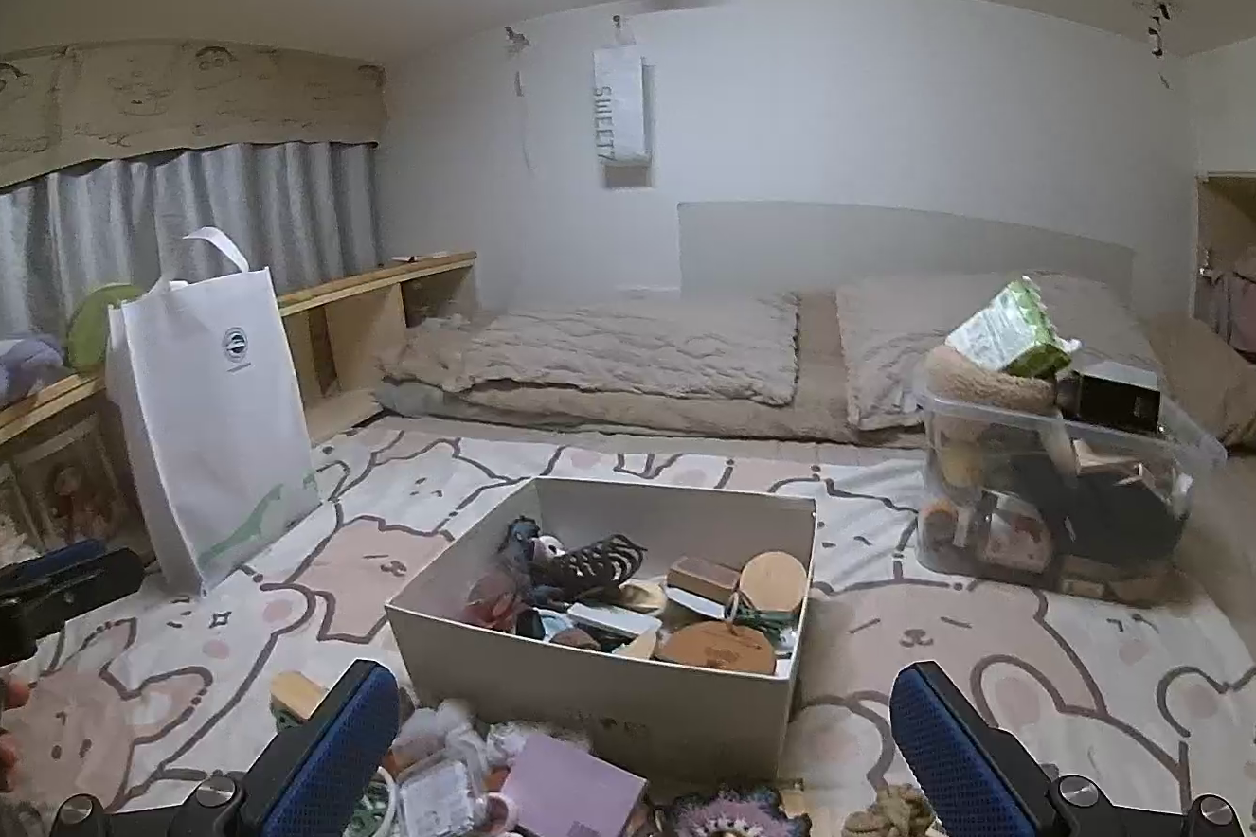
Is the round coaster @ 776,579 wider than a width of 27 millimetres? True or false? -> true
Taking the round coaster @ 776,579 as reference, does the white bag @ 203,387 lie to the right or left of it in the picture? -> left
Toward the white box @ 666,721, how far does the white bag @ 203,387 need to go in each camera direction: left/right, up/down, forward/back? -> right: 553 millimetres, down: 283 millimetres, back: 182 millimetres
